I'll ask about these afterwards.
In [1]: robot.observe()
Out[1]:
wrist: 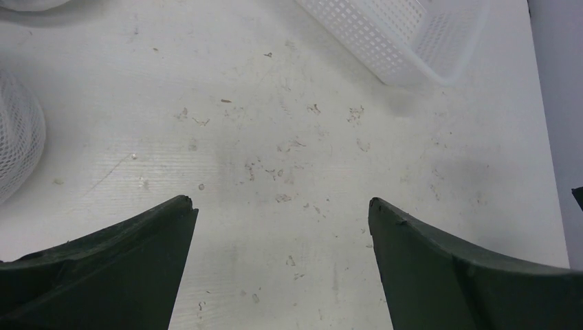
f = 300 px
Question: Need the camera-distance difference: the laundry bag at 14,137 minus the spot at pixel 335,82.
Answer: -18.6 centimetres

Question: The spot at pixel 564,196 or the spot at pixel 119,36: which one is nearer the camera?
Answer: the spot at pixel 119,36

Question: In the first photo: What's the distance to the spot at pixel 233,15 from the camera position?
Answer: 38.9 centimetres

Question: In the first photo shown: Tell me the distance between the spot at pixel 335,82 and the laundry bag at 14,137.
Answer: 37.2 centimetres

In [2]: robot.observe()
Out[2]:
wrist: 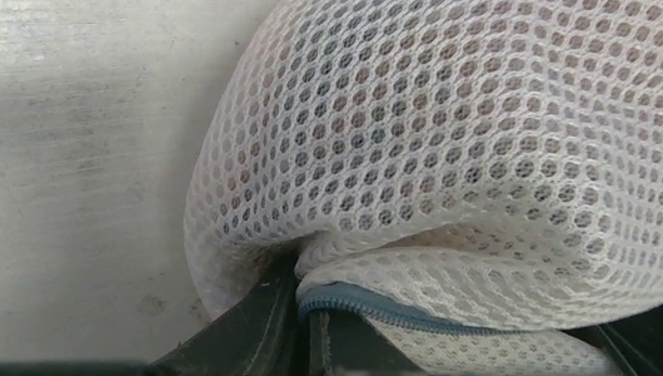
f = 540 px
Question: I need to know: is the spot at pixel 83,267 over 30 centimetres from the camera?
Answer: no

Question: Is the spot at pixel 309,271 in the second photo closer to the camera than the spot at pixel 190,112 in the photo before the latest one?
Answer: yes

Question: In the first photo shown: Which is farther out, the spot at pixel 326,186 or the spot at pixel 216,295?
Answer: the spot at pixel 326,186

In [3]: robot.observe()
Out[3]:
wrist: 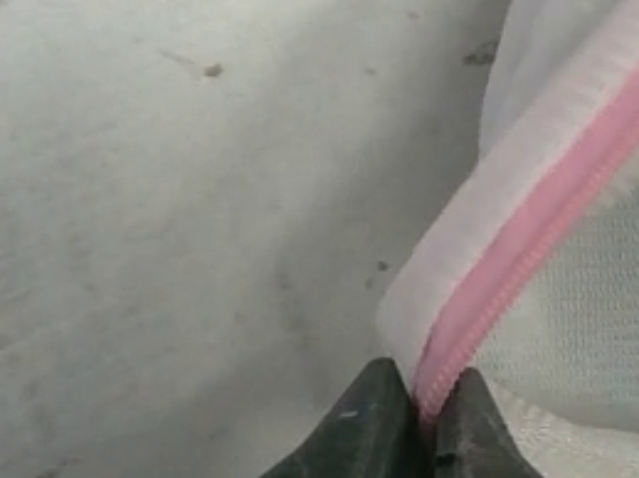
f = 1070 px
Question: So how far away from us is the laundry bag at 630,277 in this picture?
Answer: 16.4 centimetres

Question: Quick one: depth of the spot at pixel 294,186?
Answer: 18.5 centimetres

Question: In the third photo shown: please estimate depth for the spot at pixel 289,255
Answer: 18.5 centimetres

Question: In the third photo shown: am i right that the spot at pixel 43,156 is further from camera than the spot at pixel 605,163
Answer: yes

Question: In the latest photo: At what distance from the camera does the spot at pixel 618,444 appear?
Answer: 15.4 centimetres

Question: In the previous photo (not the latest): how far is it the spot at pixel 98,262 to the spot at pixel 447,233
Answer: 8.9 centimetres

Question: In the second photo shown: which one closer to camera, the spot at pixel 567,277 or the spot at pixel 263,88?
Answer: the spot at pixel 567,277

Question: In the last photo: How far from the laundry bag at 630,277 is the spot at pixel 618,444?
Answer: 2.7 centimetres

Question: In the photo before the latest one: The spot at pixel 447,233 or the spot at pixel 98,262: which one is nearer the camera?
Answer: the spot at pixel 447,233

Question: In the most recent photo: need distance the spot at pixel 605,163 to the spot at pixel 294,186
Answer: 6.9 centimetres

